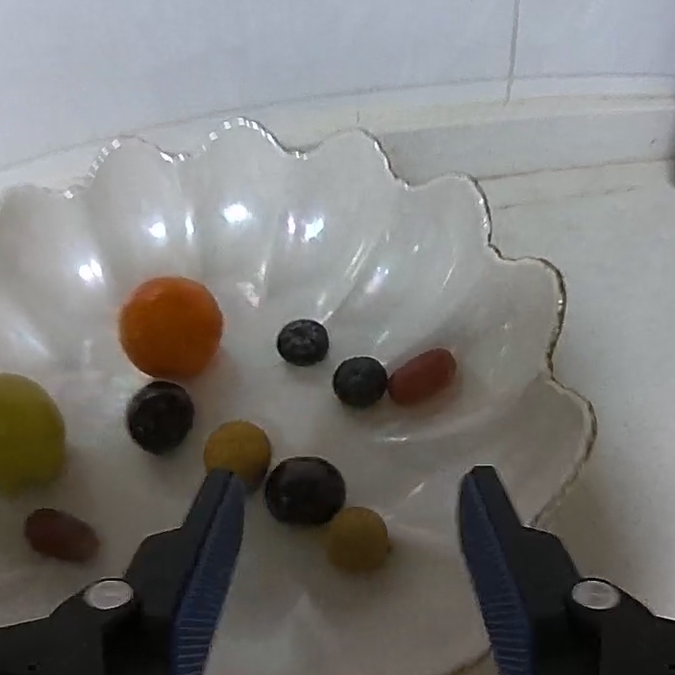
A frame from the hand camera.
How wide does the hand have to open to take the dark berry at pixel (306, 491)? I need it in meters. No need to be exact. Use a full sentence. From the image, the width of the dark berry at pixel (306, 491) is estimated at 0.03m.
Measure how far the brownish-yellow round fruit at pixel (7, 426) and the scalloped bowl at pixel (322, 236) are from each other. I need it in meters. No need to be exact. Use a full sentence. Going straight from the brownish-yellow round fruit at pixel (7, 426) to the scalloped bowl at pixel (322, 236) covers 0.16m.
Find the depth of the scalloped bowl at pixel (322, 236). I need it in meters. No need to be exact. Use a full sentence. The camera is separated from the scalloped bowl at pixel (322, 236) by 0.28m.
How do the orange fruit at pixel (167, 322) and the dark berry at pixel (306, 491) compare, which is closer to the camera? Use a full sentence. When the orange fruit at pixel (167, 322) and the dark berry at pixel (306, 491) are compared by distance to the camera, the closer is the dark berry.
